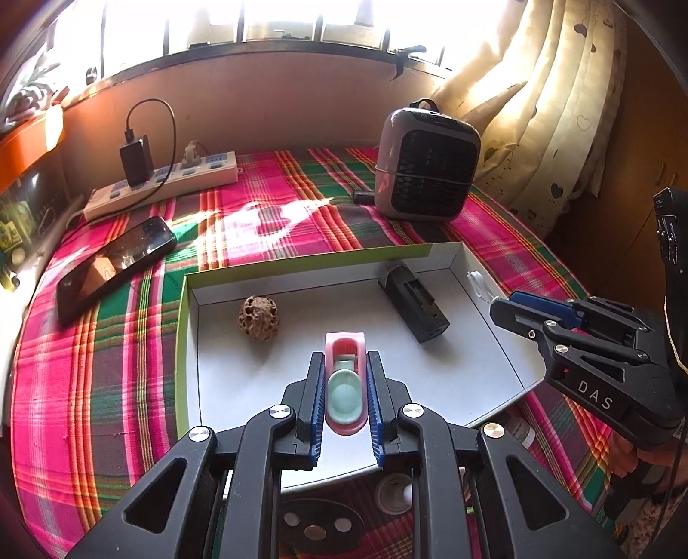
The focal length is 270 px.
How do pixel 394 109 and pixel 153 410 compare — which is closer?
pixel 153 410

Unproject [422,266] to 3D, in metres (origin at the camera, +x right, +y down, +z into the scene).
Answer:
(0.073, -0.024, 0.237)

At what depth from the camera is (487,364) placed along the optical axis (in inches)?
7.30

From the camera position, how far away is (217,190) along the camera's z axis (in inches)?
12.14

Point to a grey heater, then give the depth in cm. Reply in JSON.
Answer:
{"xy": [425, 168], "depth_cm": 24.8}

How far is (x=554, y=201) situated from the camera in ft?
2.036

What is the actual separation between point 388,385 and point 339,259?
0.124 m

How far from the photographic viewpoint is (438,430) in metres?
0.067

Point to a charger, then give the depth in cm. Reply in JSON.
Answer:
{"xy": [135, 162], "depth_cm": 24.6}

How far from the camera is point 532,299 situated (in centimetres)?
14.9

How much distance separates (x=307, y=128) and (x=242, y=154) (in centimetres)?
13.3

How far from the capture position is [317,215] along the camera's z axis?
11.29 inches

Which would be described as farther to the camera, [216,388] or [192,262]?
[192,262]

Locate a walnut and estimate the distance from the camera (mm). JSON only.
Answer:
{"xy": [259, 317], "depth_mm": 158}

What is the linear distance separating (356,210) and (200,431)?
28.1 centimetres

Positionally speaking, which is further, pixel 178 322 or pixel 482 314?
pixel 482 314

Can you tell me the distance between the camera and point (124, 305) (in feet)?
0.573

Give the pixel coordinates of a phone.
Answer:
(113,266)

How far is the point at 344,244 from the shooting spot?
0.850 feet

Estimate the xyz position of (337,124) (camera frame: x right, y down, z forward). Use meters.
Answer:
(-0.013, -0.331, 0.449)

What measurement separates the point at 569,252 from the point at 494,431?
1.040 m
